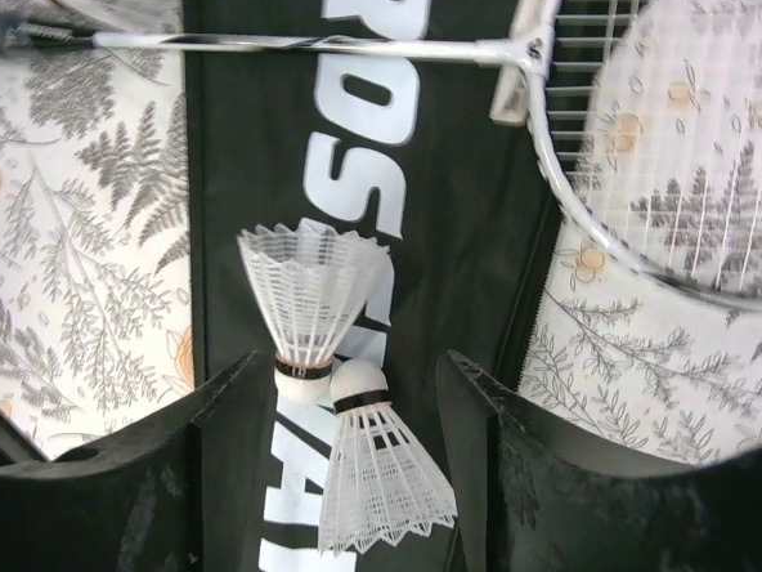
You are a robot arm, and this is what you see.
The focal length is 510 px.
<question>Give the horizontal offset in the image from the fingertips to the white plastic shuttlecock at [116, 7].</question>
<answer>left 12.6 centimeters</answer>
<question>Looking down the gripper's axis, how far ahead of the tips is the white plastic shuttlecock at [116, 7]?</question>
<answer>about 21.2 centimeters</answer>
